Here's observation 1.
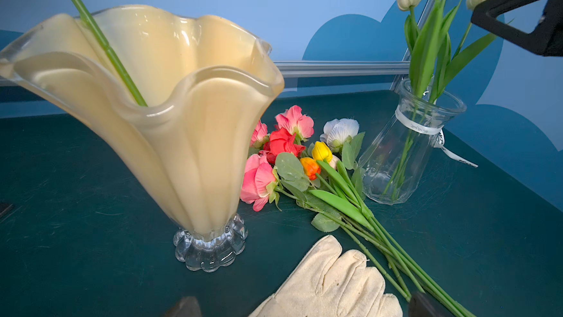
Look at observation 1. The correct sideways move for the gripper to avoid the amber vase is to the right.
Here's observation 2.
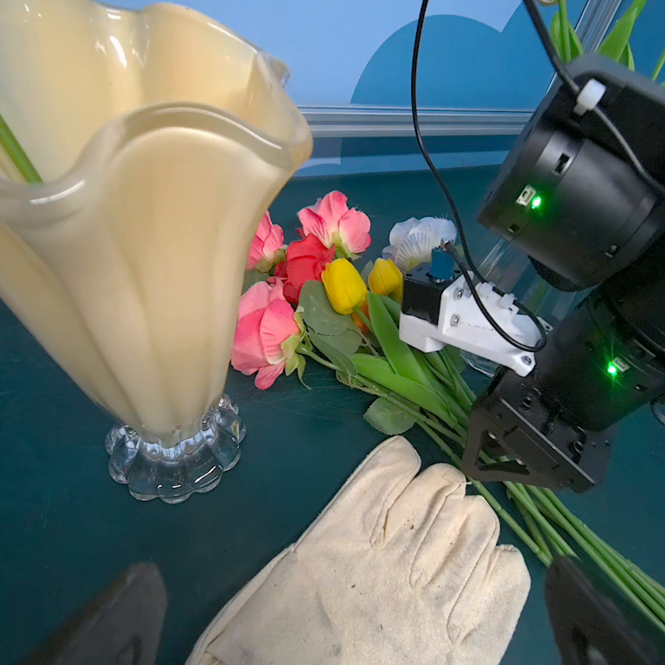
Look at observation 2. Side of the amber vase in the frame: left.
